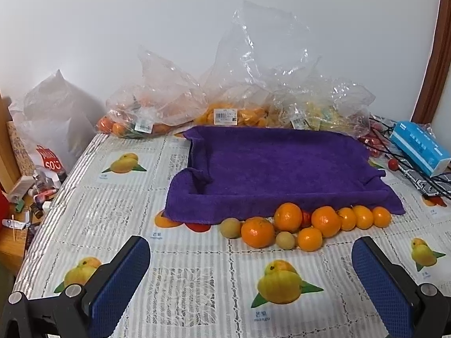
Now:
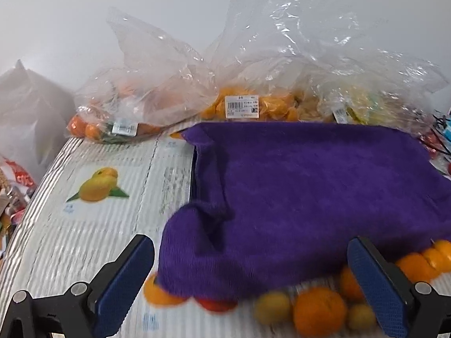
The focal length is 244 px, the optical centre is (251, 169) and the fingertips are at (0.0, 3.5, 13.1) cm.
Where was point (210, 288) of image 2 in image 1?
[195, 215]
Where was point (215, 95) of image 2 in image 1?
[206, 108]
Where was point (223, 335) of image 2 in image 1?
[200, 243]
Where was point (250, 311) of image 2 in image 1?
[218, 231]
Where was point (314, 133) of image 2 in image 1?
[274, 135]
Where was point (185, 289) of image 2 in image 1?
[180, 218]
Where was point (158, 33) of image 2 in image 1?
[170, 65]
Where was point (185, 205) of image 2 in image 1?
[185, 170]
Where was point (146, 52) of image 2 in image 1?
[161, 77]
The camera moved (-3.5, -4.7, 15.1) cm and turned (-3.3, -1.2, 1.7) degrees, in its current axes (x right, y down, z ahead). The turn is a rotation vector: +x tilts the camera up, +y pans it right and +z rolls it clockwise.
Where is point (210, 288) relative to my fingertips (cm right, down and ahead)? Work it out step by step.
In image 1: (195, 215)
Lens distortion: too large to triangulate
Depth ≈ 17.1 cm
Right of the camera ≈ -3.2 cm
Down from the camera ≈ 9.3 cm
From the fingertips = (right, down, depth) - fingertips = (-3.2, 9.3, 17.1) - (0.0, 3.5, 13.1) = (-3.2, 5.8, 4.0) cm
If I closed now, would that point be between the fingertips? no
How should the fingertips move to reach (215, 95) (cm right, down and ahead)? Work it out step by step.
In image 1: (206, 108)
Lens distortion: small
With the camera's turn undone = (206, 108) rotated by (3.3, 1.2, -1.7) degrees = (209, 94)
Disparity in x = 209 - 215 = -6 px, too small to triangulate
Depth ≈ 27.8 cm
Right of the camera ≈ -4.4 cm
Down from the camera ≈ -8.7 cm
From the fingertips = (right, down, depth) - fingertips = (-4.4, -8.7, 27.8) - (0.0, 3.5, 13.1) = (-4.4, -12.2, 14.7) cm
If I closed now, would that point be between the fingertips? no
